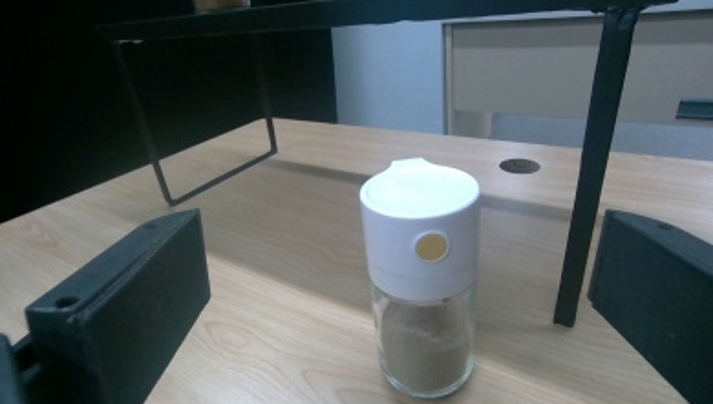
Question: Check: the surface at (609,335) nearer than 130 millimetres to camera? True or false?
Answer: false

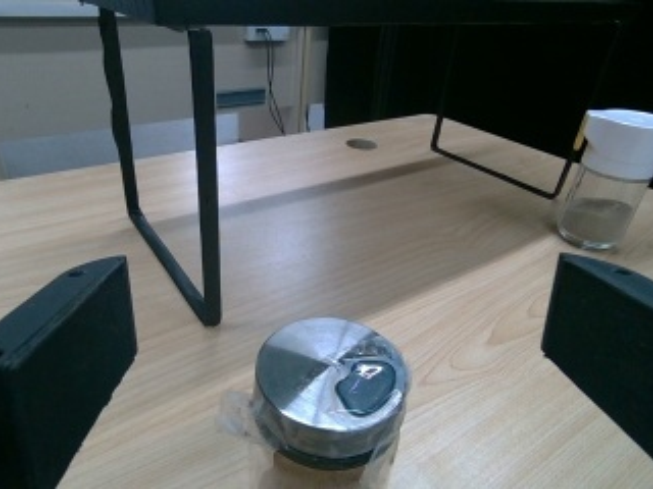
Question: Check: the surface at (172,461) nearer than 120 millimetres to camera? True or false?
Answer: false

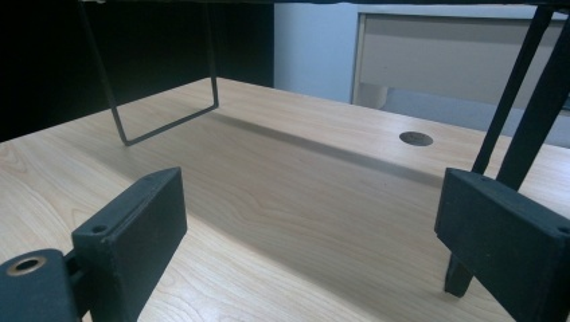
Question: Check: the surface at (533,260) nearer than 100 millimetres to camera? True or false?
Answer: true

